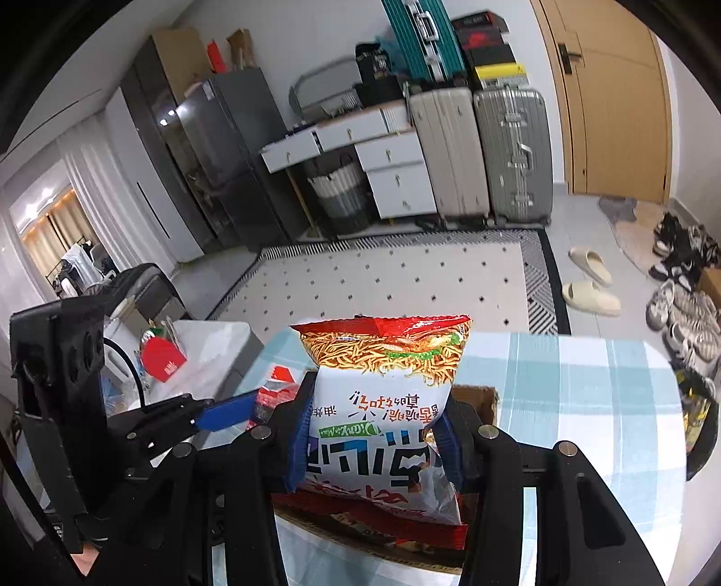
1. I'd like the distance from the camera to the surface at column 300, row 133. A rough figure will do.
154cm.
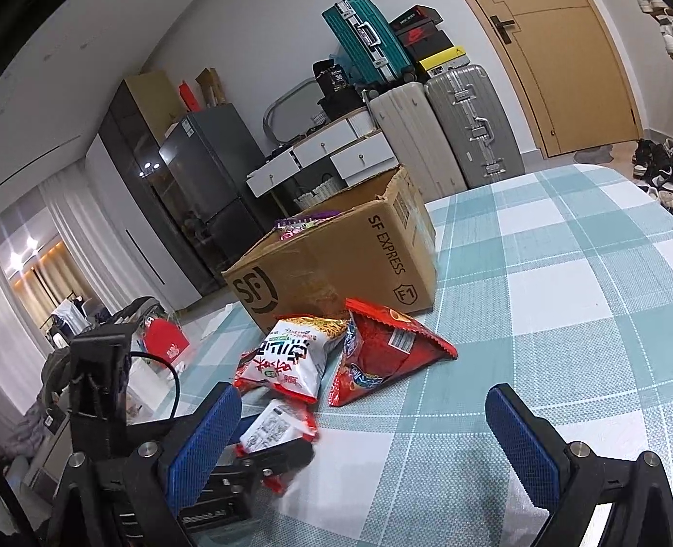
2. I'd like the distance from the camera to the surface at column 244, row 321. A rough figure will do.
52cm.
